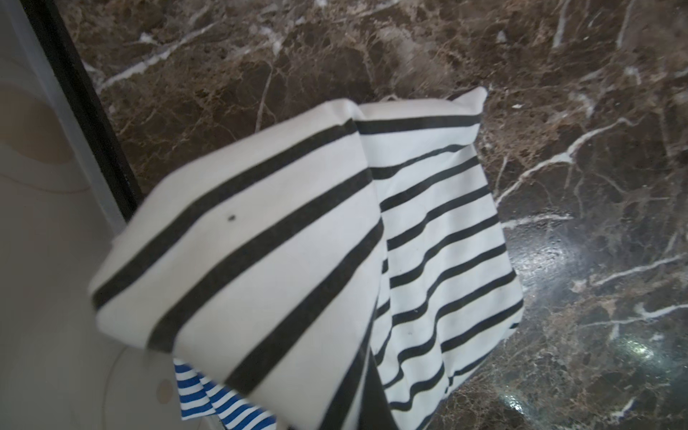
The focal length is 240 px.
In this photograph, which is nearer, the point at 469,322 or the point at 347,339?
the point at 347,339

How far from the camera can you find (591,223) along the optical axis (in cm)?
20.1

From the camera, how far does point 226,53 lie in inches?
6.78

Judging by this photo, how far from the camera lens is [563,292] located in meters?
0.204

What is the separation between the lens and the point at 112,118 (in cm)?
17.0

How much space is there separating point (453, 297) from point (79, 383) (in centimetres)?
24.8

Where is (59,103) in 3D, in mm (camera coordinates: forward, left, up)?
(206, 241, 89)

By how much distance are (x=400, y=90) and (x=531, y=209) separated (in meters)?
0.140

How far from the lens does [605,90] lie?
0.192 m

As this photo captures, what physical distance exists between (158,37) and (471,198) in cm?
24.7

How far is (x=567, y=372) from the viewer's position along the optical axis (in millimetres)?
211

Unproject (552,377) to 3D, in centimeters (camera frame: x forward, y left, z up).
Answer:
(21.1, -18.6, -13.4)

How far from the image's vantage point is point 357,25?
0.578 feet

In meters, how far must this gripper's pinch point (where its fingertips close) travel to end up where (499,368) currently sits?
0.191

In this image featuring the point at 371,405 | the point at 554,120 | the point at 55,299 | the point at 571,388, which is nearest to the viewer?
the point at 371,405

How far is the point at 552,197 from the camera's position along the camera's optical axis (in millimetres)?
197

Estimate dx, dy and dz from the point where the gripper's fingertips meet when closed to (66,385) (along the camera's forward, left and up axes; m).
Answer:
(0.052, 0.168, -0.048)

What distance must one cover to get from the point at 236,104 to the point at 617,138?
0.995 ft

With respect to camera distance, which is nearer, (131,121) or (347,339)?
(347,339)

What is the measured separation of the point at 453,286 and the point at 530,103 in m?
0.149

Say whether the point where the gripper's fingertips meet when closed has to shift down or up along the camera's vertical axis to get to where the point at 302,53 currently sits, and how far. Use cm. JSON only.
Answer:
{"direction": "up", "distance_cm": 16.1}

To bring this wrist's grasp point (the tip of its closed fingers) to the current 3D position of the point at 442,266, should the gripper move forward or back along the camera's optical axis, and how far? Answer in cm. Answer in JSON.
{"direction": "forward", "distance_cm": 7.0}

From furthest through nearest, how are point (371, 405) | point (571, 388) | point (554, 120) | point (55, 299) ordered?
point (571, 388), point (554, 120), point (55, 299), point (371, 405)

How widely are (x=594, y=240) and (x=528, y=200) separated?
69mm

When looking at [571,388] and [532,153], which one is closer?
[532,153]

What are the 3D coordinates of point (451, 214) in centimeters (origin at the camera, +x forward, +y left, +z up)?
(17.1, -7.8, 0.0)

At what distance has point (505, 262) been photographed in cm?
17.0
